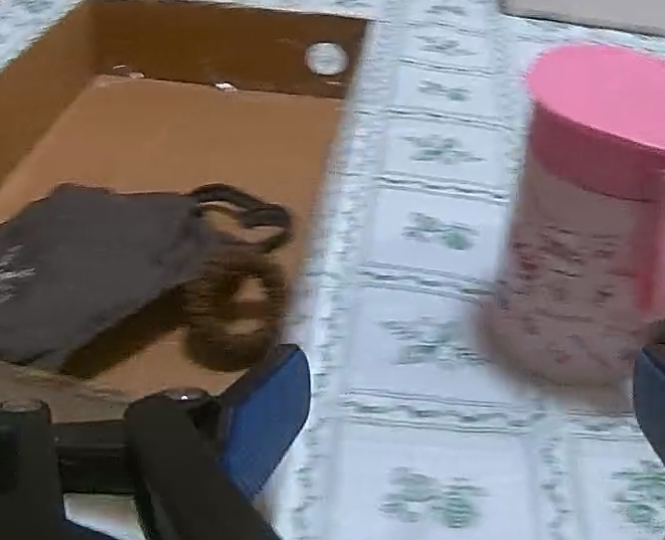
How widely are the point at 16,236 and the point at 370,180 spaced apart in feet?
0.71

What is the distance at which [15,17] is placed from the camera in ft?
2.01

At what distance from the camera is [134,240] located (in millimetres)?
339

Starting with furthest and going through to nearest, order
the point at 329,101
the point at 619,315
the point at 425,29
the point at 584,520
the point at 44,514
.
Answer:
the point at 425,29 > the point at 329,101 > the point at 619,315 > the point at 584,520 > the point at 44,514

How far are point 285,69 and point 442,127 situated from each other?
0.12 meters

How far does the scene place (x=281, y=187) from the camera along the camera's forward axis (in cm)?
44.0

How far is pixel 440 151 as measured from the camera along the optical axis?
1.582ft

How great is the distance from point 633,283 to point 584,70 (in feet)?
0.31

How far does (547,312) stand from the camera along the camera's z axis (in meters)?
0.32

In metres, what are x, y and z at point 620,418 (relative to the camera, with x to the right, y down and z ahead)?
(0.128, 0.070, 0.317)

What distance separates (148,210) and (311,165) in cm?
13.3

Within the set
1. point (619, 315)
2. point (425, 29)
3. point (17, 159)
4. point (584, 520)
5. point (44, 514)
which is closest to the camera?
point (44, 514)

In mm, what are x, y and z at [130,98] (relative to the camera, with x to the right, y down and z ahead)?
(-148, -118, 511)

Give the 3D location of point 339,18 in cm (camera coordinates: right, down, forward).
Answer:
(0.2, -17.0, 48.7)

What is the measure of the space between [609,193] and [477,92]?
29.6 centimetres

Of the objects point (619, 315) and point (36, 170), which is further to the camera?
point (36, 170)

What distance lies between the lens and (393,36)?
0.62m

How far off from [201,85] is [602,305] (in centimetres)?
34.5

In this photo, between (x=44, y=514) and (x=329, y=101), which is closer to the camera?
(x=44, y=514)

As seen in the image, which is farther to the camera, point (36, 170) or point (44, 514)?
point (36, 170)

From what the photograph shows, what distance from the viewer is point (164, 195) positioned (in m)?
0.36

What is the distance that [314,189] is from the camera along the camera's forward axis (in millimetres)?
440

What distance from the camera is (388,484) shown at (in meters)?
0.29
